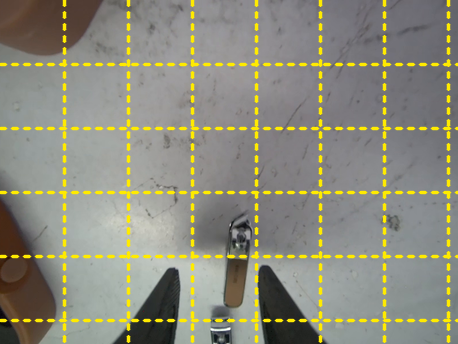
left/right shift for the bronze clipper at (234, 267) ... right by 9 mm
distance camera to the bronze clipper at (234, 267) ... 109 mm
